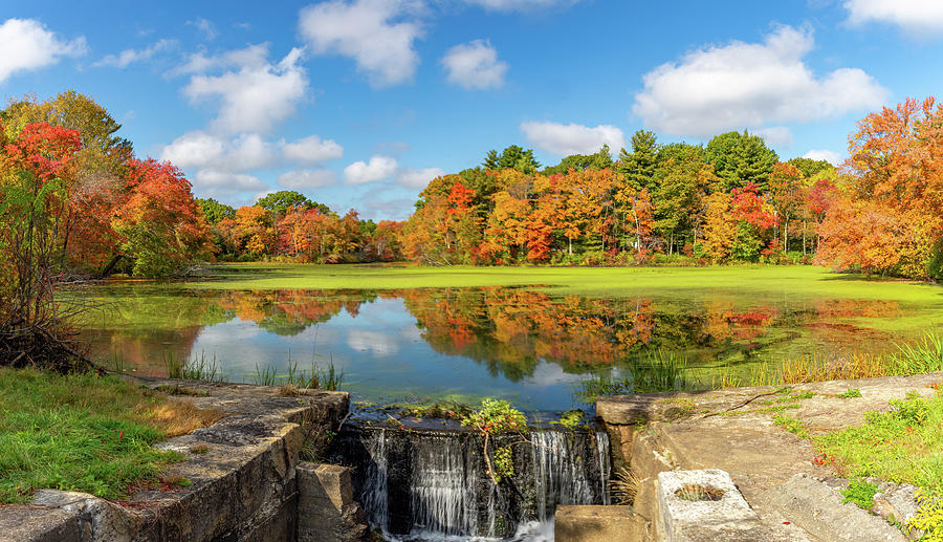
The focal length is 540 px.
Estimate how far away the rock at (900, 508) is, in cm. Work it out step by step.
Edges: (907, 483), (907, 541)
True size ~ 32.6 cm
Size in pixels = 541 - 483 = 58 px
Distance = focal length * true size / size in pixels = 540 * 32.6 / 58 = 303.5 cm
